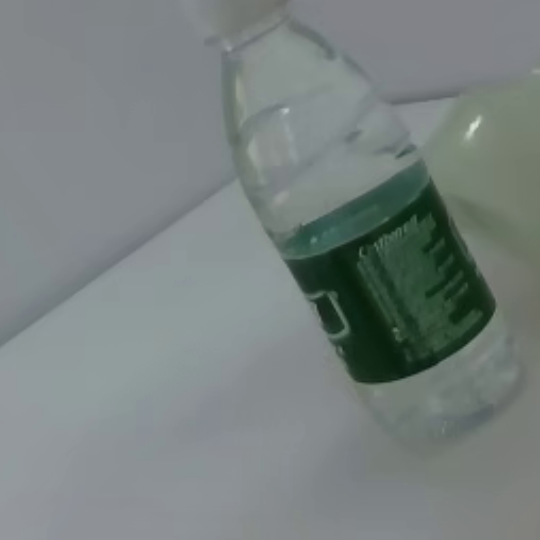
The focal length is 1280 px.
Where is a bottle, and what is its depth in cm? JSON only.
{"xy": [332, 171], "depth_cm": 42.4}
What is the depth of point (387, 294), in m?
0.431
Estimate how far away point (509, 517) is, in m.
0.388
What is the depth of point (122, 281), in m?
0.872
